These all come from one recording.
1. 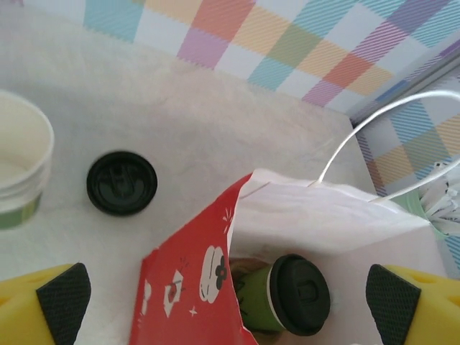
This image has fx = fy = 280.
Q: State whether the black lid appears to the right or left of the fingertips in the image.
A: Left.
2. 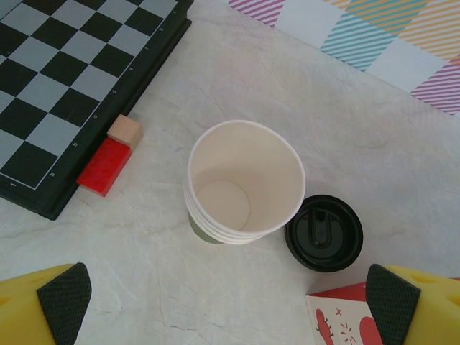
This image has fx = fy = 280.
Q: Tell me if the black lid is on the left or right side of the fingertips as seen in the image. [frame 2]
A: Right.
